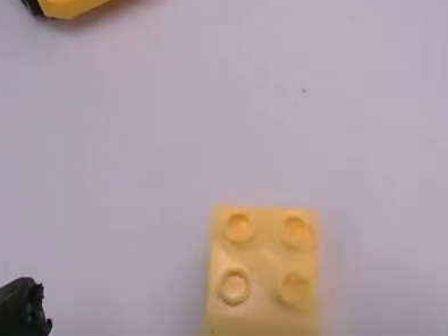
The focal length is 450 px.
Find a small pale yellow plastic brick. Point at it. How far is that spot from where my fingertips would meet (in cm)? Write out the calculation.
Where the fingertips would meet: at (259, 302), depth ≈ 9.5 cm
Small pale yellow plastic brick: at (264, 292), depth ≈ 12.2 cm
Ahead = object depth − fingertip depth = 12.2 − 9.5 = 2.7 cm
Right of the fingertips ≈ 0.2 cm
Down from the fingertips ≈ 0.7 cm
Straight-line distance = √(ahead² + right² + down²) = √(2.7² + 0.2² + 0.7²) = 2.8 cm
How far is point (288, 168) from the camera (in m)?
0.162
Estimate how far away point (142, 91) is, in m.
0.170
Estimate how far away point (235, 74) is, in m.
0.177
